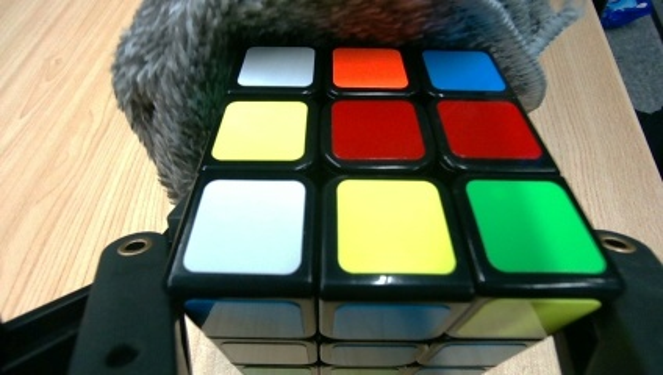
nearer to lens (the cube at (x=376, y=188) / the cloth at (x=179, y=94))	cube
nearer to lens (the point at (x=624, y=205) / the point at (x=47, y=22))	point at (x=624, y=205)
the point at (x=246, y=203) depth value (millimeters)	64
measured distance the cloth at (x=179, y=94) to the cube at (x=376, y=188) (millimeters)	58
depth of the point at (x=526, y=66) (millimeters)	97
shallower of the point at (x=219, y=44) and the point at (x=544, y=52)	point at (x=219, y=44)
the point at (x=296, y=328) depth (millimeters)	67
